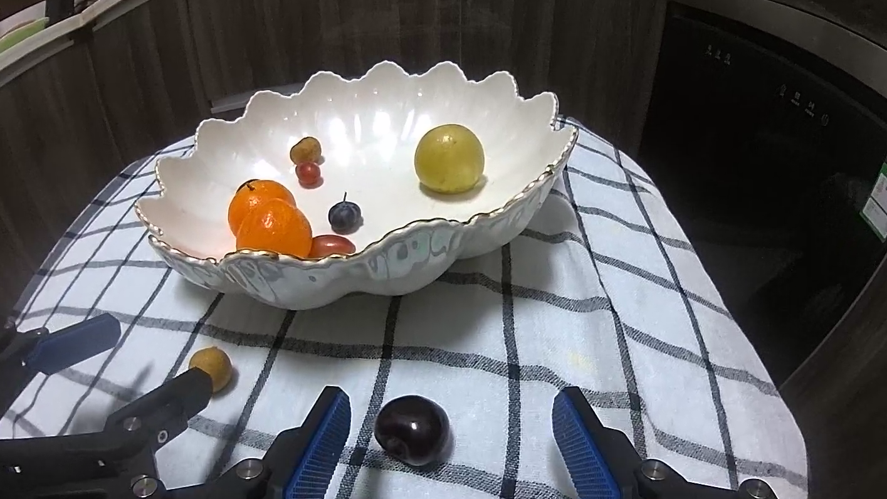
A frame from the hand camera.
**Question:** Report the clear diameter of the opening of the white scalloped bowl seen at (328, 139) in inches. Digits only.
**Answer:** 10.8

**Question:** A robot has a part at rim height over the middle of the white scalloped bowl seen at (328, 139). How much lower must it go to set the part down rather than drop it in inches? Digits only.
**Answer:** 2.4

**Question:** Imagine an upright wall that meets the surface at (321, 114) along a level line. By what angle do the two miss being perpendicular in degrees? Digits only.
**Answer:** 50

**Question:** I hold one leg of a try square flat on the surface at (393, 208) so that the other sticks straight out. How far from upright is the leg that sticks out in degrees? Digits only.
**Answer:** 2

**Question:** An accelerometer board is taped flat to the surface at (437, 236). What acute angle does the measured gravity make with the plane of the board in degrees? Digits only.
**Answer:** 17

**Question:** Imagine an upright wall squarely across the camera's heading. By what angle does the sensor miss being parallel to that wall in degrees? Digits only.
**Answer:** 40

